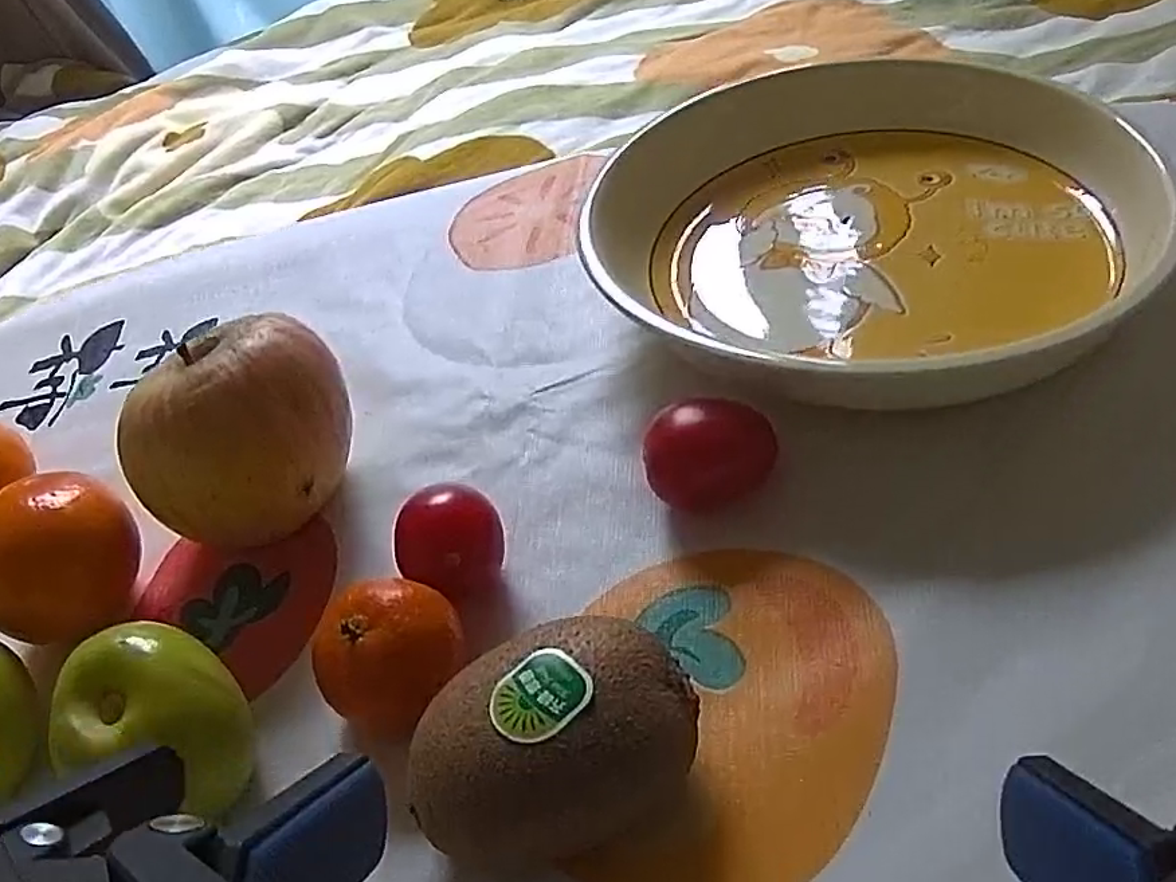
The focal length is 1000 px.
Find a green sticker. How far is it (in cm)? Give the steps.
Location: (544, 696)
Edges: (500, 732), (578, 662)
Size in pixels = sqrt((578 - 500)**2 + (732 - 662)**2) = 105 px
Actual size ~ 2.1 cm
Depth = focal length * actual size / size in pixels = 1000 * 2.1 / 105 = 20.0 cm
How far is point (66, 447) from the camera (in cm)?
35.7
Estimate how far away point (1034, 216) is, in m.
0.325
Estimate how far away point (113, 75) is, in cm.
142.2
